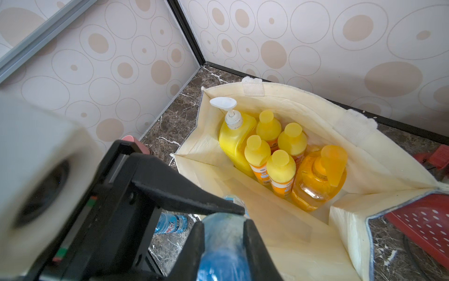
Input: The big yellow bottle at 233,143 is where the amber bottle at 315,179 has to end up. Which way does it move, left or right?
Output: left
Input: Pick the one farther from the gripper's fingertips: the shopping bag at 291,101 or the dish soap at 279,156?
Output: the shopping bag
Input: Image-space vertical direction needed to move the amber bottle at 315,179 onto the shopping bag at 291,101: up or down?
Output: up
